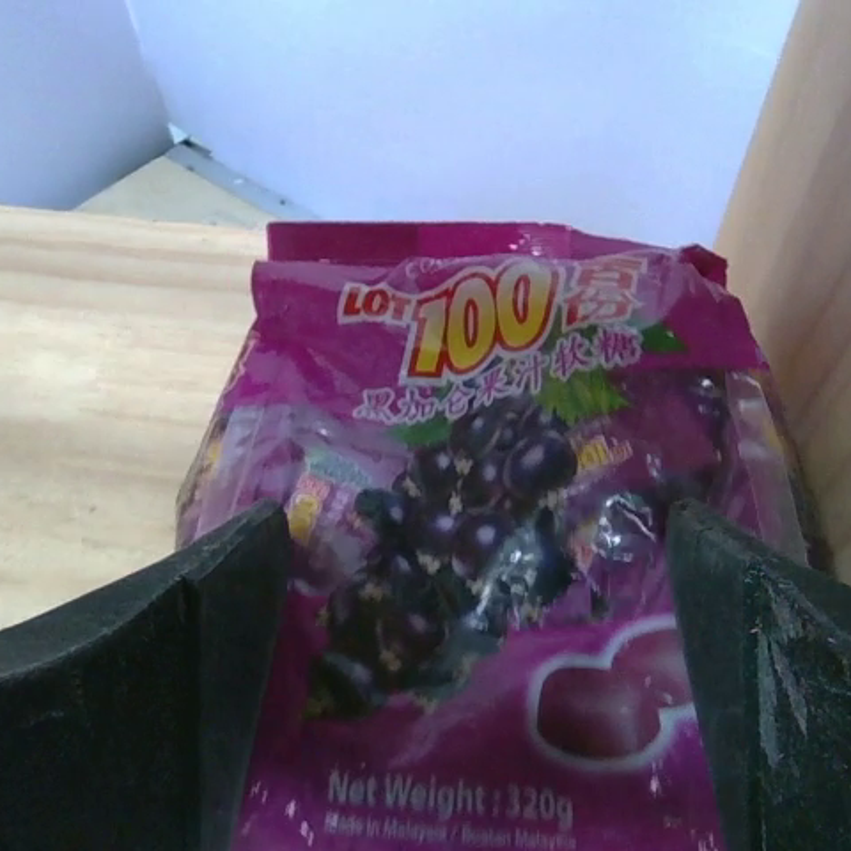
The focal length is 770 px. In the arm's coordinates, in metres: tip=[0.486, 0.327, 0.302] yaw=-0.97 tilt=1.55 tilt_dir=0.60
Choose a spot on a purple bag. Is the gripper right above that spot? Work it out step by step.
Purple bag: pixel (502, 461)
Going straight down, the gripper lands at: (477, 524)
Error right in the picture ~ 0.005 m
Error up in the picture ~ 0.014 m
Picture right, in the arm's axes = (cos(yaw), sin(yaw)) = (cos(-0.97), sin(-0.97)) = (0.565, -0.825)
Picture up, in the arm's axes = (-sin(yaw), cos(yaw)) = (0.825, 0.565)
Move = error right * picture right + error up * picture up = 0.005 * (0.565, -0.825) + 0.014 * (0.825, 0.565) = (0.014, 0.004) m
New position = tip + move = (0.486, 0.327) + (0.014, 0.004) = (0.500, 0.331) m
Distance to move = sqrt(0.014**2 + 0.004**2) = 0.015 m
Lined up (within 0.02 m)? 0.015 < 0.02, so yes
